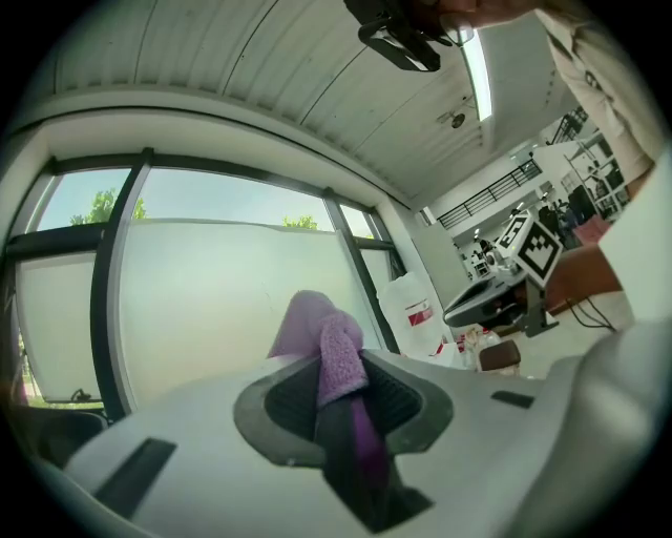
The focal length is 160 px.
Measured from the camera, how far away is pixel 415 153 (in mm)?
2006

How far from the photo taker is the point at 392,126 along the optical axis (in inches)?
58.25

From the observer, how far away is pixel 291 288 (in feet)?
3.378

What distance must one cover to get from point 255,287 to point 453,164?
3.848m

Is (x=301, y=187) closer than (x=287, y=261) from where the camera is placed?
No

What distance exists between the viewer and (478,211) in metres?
4.522

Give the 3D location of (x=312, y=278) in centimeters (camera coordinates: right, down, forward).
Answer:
(-18.9, 8.8, 118.0)

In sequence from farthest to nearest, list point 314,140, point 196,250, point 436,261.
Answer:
point 436,261, point 314,140, point 196,250

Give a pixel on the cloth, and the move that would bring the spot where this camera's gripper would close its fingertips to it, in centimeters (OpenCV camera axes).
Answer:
[328, 352], offset (-1.4, 0.1, -1.6)

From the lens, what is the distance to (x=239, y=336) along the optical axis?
2.307 ft

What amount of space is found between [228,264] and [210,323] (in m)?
0.347

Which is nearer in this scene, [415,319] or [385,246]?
[415,319]

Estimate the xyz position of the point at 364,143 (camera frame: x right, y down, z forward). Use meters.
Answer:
(0.343, -1.548, 1.658)

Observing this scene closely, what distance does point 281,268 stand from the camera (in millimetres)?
1048

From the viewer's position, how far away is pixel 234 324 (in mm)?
714

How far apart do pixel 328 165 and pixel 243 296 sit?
4.767 feet

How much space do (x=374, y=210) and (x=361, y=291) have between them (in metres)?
1.604

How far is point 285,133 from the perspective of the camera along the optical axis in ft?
3.571
